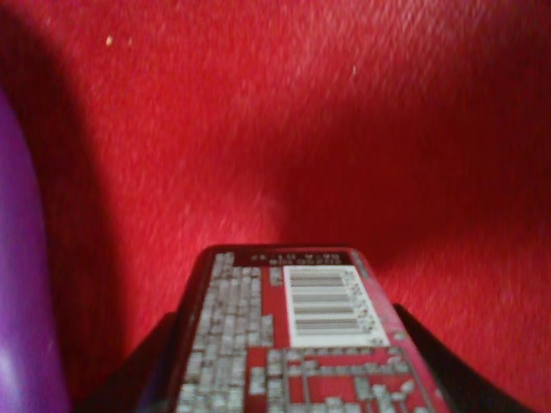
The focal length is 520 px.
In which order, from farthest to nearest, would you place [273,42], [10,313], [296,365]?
[273,42]
[10,313]
[296,365]

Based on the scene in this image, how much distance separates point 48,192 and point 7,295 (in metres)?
0.039

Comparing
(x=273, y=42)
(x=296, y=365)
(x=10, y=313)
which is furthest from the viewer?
(x=273, y=42)

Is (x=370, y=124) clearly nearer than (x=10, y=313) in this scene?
No

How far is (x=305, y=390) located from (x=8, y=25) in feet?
0.464

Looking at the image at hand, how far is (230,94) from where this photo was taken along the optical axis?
0.160m

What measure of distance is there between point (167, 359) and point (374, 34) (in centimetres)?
11.5

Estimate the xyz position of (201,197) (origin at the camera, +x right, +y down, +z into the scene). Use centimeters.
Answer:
(-2.3, -0.3, 16.6)

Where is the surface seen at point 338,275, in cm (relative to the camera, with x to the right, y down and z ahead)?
(1.3, 1.4, 10.7)

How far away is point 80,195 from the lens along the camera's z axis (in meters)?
0.166

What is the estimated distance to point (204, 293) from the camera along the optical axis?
4.00 inches

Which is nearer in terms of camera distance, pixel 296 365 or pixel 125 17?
pixel 296 365

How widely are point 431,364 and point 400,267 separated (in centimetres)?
8.5

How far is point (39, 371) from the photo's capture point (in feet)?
0.474

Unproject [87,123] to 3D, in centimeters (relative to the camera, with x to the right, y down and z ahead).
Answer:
(-5.7, -2.5, 16.1)

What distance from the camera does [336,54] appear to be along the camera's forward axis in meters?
0.159

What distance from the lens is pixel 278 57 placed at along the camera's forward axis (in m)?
0.159

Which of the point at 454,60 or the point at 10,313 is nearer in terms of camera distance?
the point at 10,313

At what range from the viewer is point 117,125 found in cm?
16.2

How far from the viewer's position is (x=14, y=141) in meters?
0.142

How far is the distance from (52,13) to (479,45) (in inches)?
4.99

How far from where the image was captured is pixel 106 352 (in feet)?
0.578

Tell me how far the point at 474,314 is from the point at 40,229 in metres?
0.138
